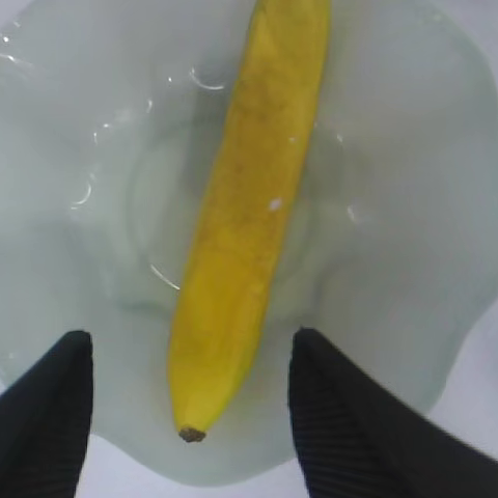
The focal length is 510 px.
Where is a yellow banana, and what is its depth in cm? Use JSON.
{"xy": [249, 228], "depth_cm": 19.4}
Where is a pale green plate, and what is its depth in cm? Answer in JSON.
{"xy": [36, 156], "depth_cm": 23.8}
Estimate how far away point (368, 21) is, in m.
0.23
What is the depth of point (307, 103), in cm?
20.5
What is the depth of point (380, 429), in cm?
7.8
